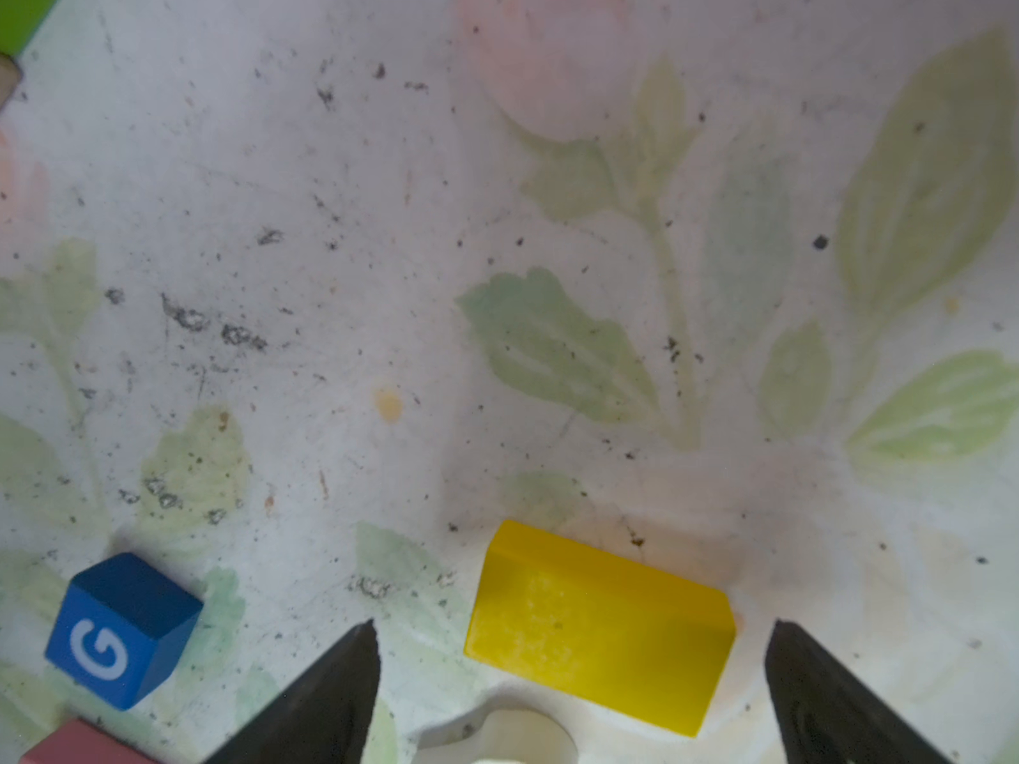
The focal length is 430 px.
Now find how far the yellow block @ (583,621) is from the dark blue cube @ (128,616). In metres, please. Around 0.129 m.
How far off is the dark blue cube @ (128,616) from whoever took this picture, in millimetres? Around 120 mm.
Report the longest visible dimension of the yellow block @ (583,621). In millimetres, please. Around 59 mm.
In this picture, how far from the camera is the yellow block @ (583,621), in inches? Around 4.0 in.
